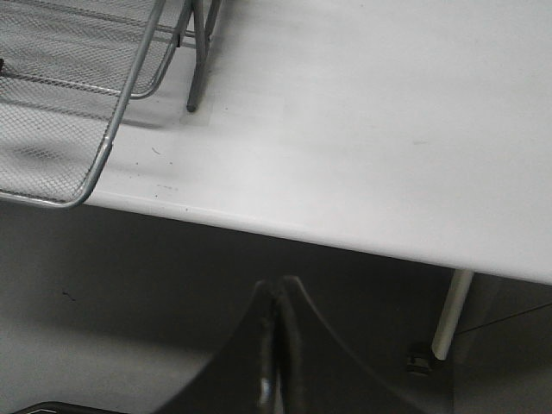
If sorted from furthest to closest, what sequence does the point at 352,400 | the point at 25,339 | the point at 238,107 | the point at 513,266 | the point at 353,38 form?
the point at 25,339
the point at 353,38
the point at 238,107
the point at 513,266
the point at 352,400

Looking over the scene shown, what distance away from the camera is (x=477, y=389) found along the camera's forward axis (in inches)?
34.54

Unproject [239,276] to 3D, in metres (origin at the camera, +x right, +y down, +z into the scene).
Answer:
(-0.089, 0.209, 1.116)

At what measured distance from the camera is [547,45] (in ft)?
1.74

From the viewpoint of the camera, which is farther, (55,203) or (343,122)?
(343,122)

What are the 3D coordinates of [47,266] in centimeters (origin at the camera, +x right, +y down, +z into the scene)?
(-58.1, 17.7, 109.9)

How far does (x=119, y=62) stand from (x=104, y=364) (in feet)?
2.64

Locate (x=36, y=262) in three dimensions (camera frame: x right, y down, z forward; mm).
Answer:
(-609, 169, 1103)

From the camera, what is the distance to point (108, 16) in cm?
48.6

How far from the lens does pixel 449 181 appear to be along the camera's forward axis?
1.426 feet

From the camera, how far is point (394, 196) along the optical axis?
16.64 inches

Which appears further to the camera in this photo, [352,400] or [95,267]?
[95,267]

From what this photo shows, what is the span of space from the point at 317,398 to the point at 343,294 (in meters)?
1.05

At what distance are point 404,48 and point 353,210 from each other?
22.9 centimetres

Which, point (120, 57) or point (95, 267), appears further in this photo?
point (95, 267)

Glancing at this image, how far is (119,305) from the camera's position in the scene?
1.07 m

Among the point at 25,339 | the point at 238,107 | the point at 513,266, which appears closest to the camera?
the point at 513,266

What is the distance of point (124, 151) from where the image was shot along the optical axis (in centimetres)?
42.5

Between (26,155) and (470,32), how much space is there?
52.3cm

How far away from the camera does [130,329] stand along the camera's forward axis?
1.05 m

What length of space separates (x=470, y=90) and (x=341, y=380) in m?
0.50

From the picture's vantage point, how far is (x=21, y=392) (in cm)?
97.1

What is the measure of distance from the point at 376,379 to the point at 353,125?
1.344ft
